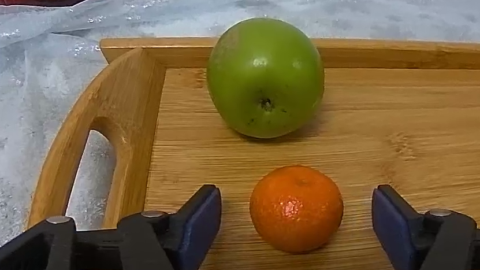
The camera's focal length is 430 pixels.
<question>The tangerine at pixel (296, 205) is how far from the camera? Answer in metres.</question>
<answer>Roughly 0.155 m from the viewpoint.</answer>
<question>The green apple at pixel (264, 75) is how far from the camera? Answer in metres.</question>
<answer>Roughly 0.194 m from the viewpoint.</answer>
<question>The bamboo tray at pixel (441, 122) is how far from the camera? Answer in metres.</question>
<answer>Roughly 0.247 m from the viewpoint.</answer>
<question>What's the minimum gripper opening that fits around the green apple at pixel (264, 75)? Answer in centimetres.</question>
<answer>Just about 5.6 cm.</answer>
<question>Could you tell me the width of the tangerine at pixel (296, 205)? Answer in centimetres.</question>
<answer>About 3.6 cm.</answer>
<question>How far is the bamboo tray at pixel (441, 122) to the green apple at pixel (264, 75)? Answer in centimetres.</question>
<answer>They're about 11.6 cm apart.</answer>
